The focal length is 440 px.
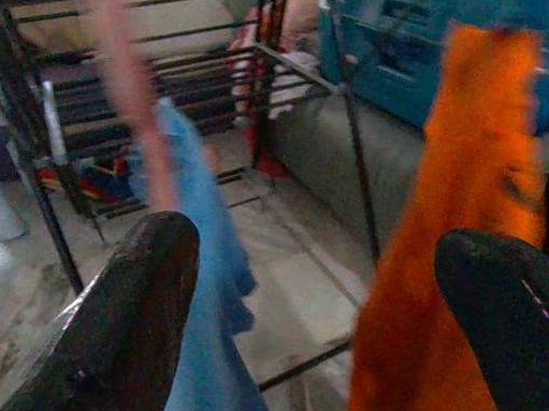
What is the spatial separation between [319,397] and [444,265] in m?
0.836

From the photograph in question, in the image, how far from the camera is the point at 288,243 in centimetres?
119.5

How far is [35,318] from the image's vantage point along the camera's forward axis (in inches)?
41.76

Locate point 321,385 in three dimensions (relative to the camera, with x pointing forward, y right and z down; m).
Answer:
(0.865, 0.096, 0.361)

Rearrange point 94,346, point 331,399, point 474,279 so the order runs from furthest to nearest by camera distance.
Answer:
1. point 331,399
2. point 474,279
3. point 94,346

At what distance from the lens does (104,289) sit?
69 millimetres

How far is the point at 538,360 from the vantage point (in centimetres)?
6.5

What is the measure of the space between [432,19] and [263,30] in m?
0.495

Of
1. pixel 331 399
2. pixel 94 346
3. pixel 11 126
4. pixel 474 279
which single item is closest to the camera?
pixel 94 346

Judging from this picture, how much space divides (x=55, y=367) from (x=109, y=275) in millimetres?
18

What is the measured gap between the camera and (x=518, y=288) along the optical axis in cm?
7.1

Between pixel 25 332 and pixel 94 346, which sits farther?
pixel 25 332

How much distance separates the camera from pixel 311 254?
3.772 feet

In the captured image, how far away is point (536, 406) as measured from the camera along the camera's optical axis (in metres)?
0.066

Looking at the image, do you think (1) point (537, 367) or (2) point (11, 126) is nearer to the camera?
(1) point (537, 367)

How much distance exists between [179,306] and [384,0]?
0.890 meters

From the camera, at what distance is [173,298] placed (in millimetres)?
83

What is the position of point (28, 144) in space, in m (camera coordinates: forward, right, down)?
(0.600, -0.323, -0.081)

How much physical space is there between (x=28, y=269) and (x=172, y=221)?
1286 millimetres

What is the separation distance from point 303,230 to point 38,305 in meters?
0.693

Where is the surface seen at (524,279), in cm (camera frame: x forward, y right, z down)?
(7.1, 4.2, 1.2)

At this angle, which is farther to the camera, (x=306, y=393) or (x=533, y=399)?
(x=306, y=393)

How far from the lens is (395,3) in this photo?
0.820 metres
